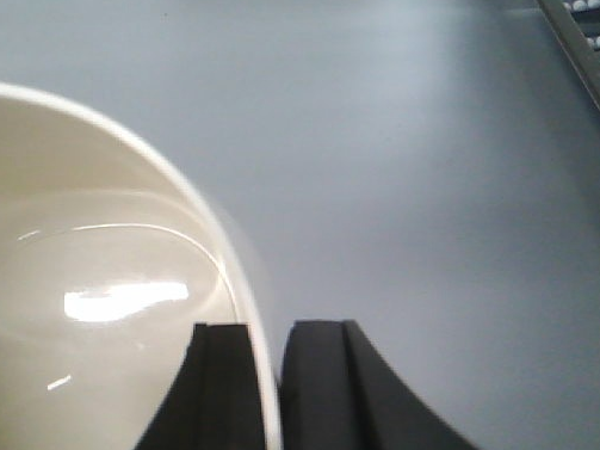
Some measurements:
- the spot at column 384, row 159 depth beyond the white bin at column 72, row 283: 1.28 m
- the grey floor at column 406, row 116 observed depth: 1.55 m
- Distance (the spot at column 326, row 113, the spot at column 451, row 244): 0.51 m
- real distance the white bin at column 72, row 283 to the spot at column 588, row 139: 1.53 m
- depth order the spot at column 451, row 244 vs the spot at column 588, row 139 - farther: The spot at column 588, row 139
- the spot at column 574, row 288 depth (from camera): 1.20 m
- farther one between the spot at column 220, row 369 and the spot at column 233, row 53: The spot at column 233, row 53
